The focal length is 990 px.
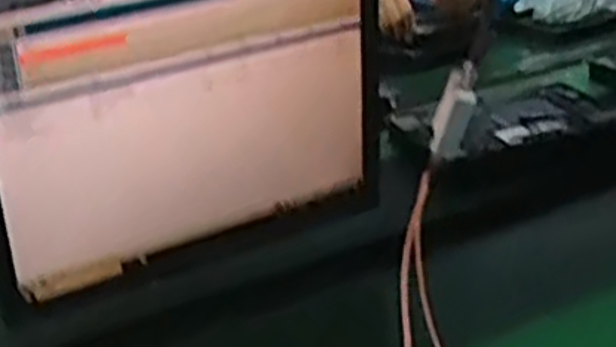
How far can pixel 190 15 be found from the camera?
0.771 meters

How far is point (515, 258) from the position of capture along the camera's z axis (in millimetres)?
1096

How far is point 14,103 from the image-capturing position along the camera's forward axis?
2.394ft

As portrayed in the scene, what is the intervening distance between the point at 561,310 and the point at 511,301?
0.069 m

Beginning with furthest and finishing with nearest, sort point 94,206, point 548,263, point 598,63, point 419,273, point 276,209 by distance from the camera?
point 598,63
point 548,263
point 276,209
point 94,206
point 419,273

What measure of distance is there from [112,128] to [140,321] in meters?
0.180

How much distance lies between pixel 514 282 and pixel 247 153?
0.392 metres

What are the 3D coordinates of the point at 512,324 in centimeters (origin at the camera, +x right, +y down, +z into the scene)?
(23.0, 16.9, 111.6)

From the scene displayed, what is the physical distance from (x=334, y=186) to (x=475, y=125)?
0.372 meters

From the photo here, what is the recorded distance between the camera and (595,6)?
1452 mm

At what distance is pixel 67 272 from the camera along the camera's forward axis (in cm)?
80.6

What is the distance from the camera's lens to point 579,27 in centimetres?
148.0

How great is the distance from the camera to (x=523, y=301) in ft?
3.594

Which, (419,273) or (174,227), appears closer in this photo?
(419,273)

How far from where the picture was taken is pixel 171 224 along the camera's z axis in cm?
85.2

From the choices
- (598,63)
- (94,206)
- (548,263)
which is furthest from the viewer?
(598,63)

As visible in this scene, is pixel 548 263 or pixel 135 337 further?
pixel 548 263

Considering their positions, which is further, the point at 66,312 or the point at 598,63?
the point at 598,63

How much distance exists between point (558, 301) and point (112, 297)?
0.484m

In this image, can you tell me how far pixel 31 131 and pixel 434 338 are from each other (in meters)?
0.338

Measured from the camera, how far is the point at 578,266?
1.053 m

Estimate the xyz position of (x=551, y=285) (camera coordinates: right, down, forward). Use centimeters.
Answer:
(26.1, 12.0, 106.7)

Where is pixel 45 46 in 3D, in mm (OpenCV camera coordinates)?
(-191, -92, 718)
